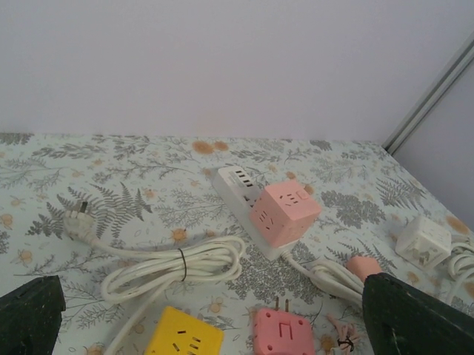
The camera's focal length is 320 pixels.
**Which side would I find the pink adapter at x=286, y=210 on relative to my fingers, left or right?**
right

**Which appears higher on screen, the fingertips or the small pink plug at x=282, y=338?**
the fingertips

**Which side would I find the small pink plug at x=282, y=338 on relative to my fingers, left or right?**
right

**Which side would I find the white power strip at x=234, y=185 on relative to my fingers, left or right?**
right

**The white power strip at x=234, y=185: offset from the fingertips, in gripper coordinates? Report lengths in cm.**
right: 3.9 centimeters; down: 14.8 centimeters; forward: 36.8 centimeters

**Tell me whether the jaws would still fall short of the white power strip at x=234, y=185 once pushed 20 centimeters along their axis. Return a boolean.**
true

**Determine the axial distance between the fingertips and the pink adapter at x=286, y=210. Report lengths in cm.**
26.5 centimeters

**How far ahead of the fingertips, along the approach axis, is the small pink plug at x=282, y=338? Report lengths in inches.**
6.6 inches

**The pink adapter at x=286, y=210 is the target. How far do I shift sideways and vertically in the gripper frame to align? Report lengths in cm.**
right: 9.5 centimeters; down: 13.0 centimeters

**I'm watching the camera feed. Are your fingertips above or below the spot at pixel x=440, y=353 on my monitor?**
above

